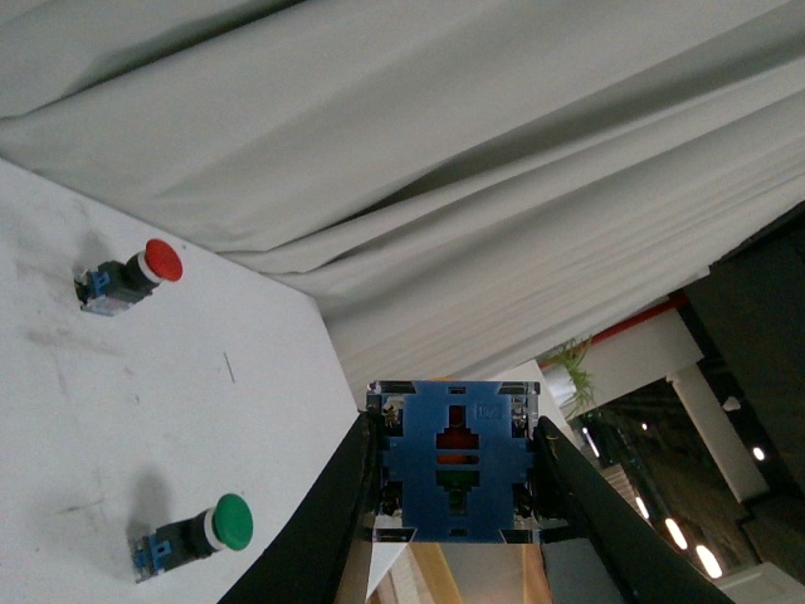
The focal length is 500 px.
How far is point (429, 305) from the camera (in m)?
0.973
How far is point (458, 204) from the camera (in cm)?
75.2
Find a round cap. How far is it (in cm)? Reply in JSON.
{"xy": [233, 525], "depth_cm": 35.0}
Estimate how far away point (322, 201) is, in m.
0.613
